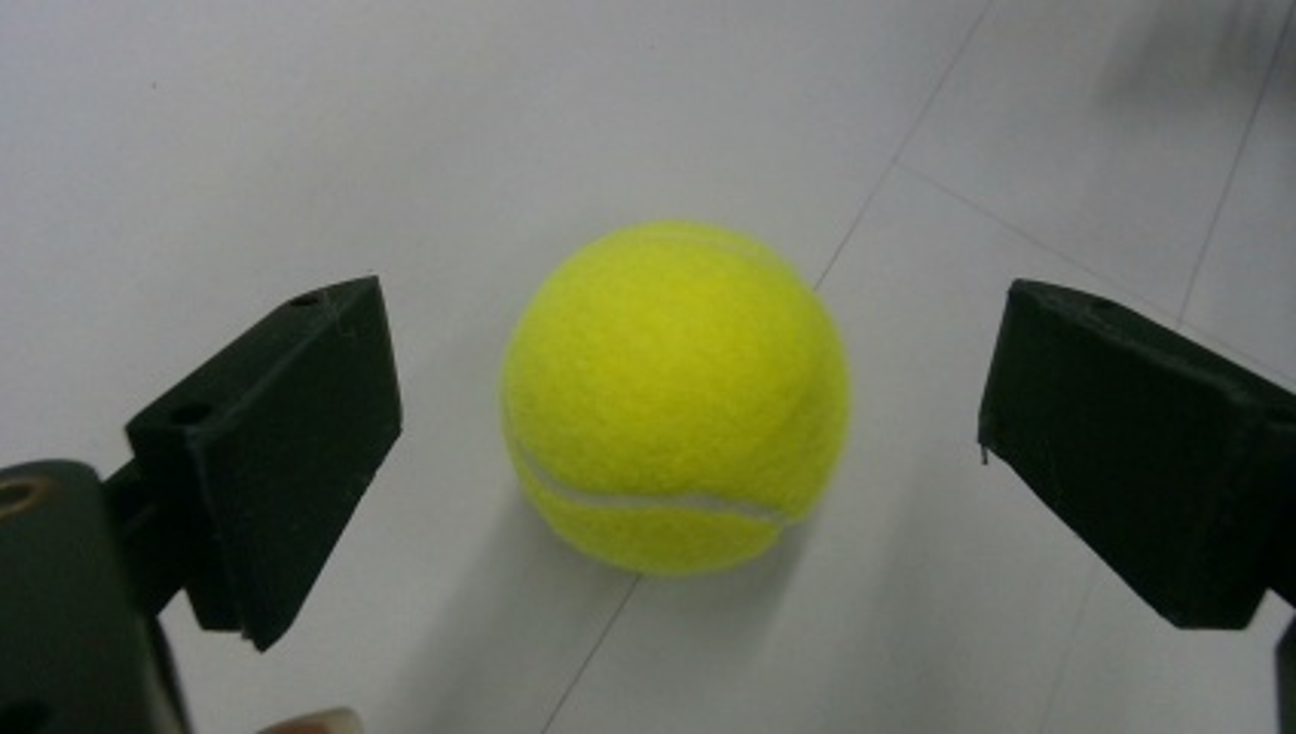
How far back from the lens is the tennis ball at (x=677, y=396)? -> approximately 9.9 centimetres
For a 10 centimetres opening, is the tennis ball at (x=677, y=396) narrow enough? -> yes
